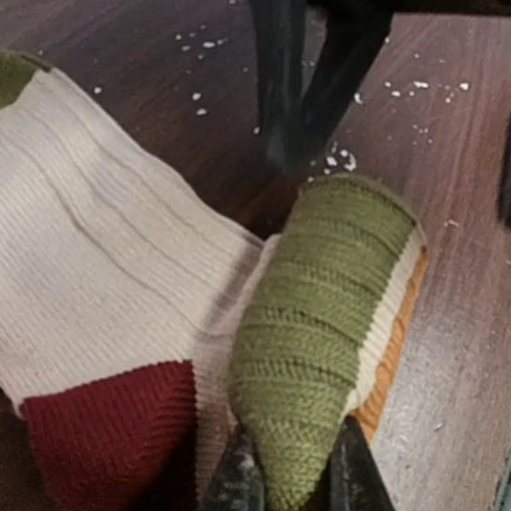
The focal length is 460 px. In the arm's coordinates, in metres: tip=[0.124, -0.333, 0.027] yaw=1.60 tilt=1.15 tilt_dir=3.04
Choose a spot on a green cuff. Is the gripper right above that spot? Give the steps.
Green cuff: at (321, 298)
Spot straight below the gripper: (296, 436)
Offset right in the picture ≈ 0.000 m
Offset up in the picture ≈ 0.024 m
Picture right, in the arm's axes = (cos(yaw), sin(yaw)) = (cos(1.60), sin(1.60)) = (-0.029, 1.000)
Picture up, in the arm's axes = (-sin(yaw), cos(yaw)) = (-1.000, -0.029)
Move = offset right × picture right + offset up × picture up = 0.000 × (-0.029, 1.000) + 0.024 × (-1.000, -0.029) = (-0.024, -0.001) m
Goal = tip + move = (0.124, -0.333) + (-0.024, -0.001) = (0.100, -0.334) m
Distance to move = √((-0.024)² + (-0.001)²) = 0.024 m
Lined up (within 0.02 m)? 0.024 ≥ 0.02, so no
